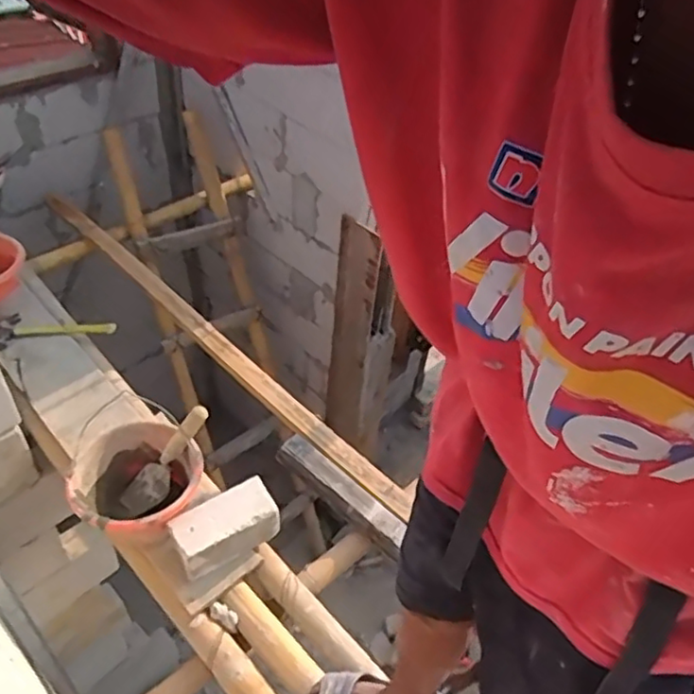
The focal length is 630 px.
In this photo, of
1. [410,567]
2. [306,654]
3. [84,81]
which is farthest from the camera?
[84,81]

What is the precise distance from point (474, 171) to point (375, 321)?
1.930 m

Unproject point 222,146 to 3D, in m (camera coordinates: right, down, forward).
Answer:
(-0.426, -0.689, 2.172)

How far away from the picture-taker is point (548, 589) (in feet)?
1.640

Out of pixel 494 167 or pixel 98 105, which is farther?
pixel 98 105

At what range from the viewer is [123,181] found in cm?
189.4

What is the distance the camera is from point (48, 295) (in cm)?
179.8

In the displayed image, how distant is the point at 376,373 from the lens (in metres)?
2.399

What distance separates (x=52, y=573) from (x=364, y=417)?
119.3 centimetres

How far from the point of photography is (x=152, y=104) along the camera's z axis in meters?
2.155

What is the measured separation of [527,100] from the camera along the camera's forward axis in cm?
22.2

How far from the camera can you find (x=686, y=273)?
0.178 meters

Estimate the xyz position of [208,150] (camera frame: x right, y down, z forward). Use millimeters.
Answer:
(-468, -663, 2140)

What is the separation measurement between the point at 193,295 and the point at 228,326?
0.578 meters

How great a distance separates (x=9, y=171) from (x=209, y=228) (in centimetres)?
61.3

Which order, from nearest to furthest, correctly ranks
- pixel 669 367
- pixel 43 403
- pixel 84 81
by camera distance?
pixel 669 367 < pixel 43 403 < pixel 84 81

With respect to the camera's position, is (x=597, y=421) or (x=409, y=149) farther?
(x=409, y=149)

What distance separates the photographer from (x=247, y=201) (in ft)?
7.327

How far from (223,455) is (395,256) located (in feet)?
7.111

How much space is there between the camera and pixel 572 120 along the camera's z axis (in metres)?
0.191

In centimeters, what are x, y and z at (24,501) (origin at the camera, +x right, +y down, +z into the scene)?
(-76.0, 36.4, 149.1)

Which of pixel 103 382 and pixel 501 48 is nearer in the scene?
pixel 501 48

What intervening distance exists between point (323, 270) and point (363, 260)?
23.6 centimetres
